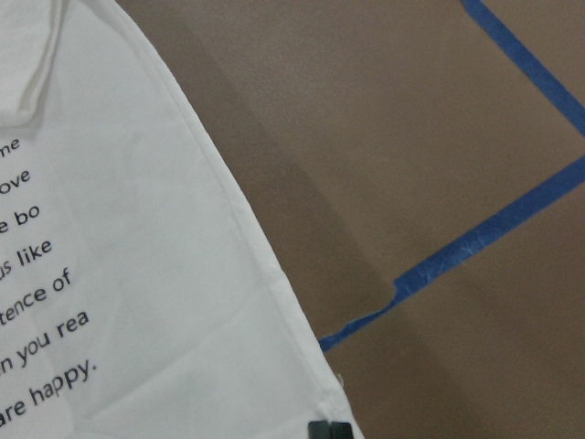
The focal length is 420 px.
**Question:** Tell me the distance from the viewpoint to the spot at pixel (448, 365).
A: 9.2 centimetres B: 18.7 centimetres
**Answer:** B: 18.7 centimetres

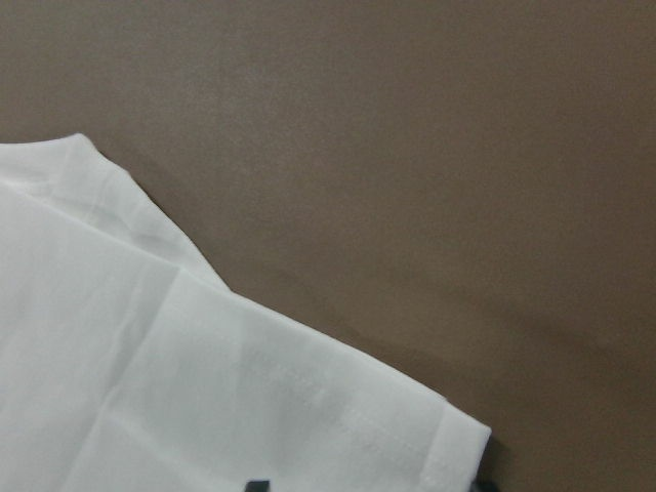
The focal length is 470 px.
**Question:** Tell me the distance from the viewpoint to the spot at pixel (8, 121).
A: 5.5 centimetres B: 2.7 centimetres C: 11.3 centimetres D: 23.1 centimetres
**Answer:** D: 23.1 centimetres

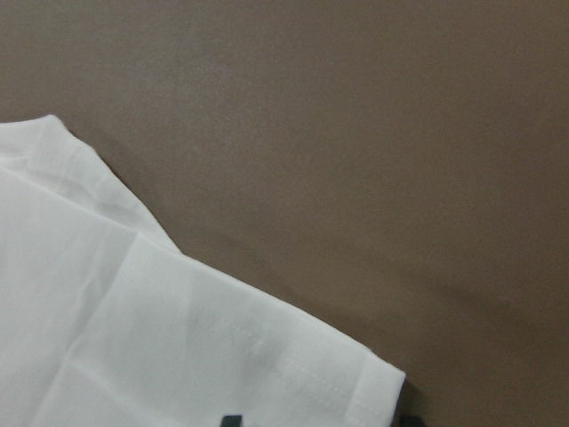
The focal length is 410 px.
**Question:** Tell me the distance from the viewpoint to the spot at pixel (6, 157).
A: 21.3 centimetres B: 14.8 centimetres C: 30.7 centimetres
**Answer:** A: 21.3 centimetres

